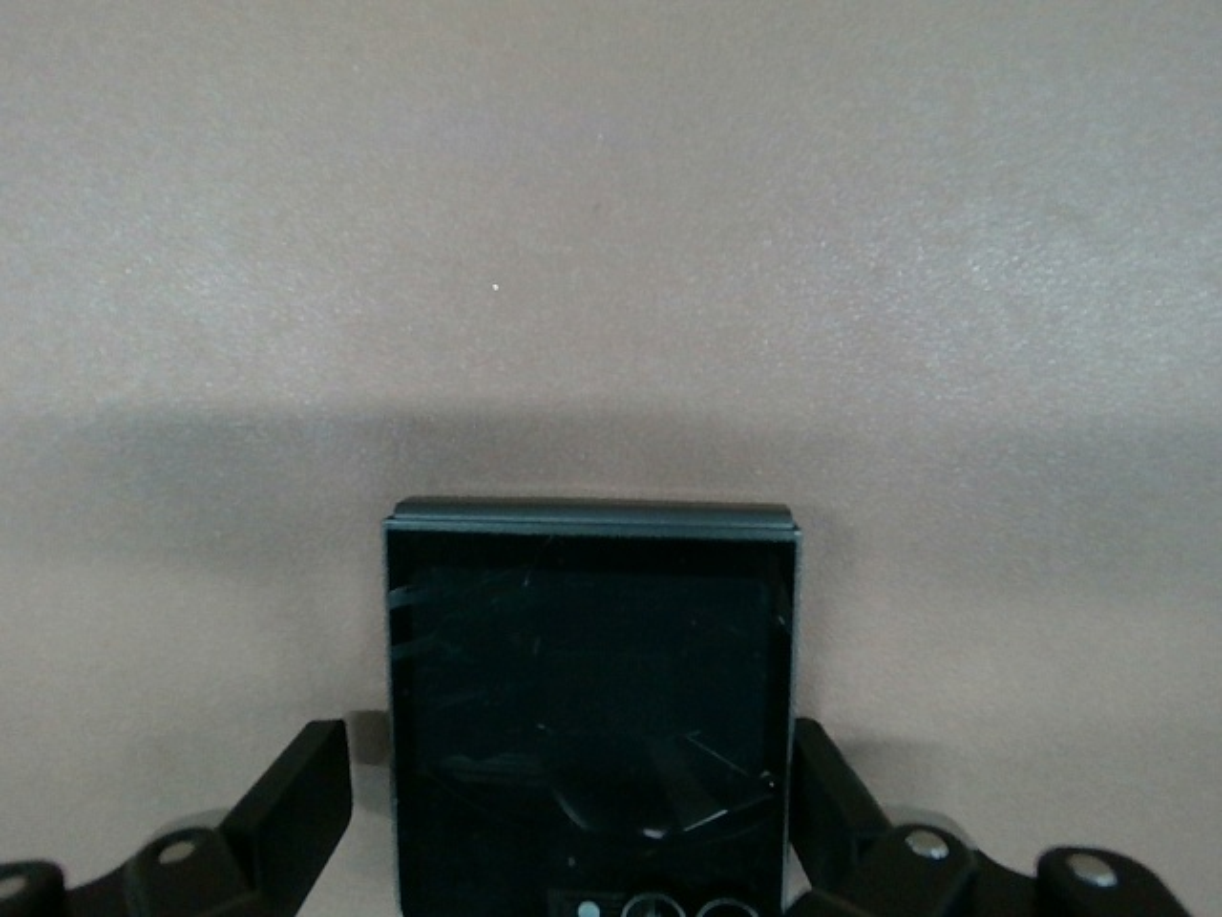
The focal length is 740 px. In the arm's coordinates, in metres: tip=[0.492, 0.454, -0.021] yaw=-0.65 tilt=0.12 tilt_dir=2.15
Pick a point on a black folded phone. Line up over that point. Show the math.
Black folded phone: at (589, 669)
Spot straight below the gripper: (566, 730)
Gap right in the picture: about 0.009 m
Gap up in the picture: about 0.026 m
Picture right, in the arm's axes = (cos(yaw), sin(yaw)) = (cos(-0.65), sin(-0.65)) = (0.796, -0.605)
Picture up, in the arm's axes = (-sin(yaw), cos(yaw)) = (0.605, 0.796)
Move = gap right * picture right + gap up * picture up = 0.009 * (0.796, -0.605) + 0.026 * (0.605, 0.796) = (0.023, 0.015) m
New position = tip + move = (0.492, 0.454) + (0.023, 0.015) = (0.515, 0.469) m
Length of the move = sqrt(0.023^2 + 0.015^2) = 0.027 m
Lined up already (within 0.02 m)? 0.027 >= 0.02, so no
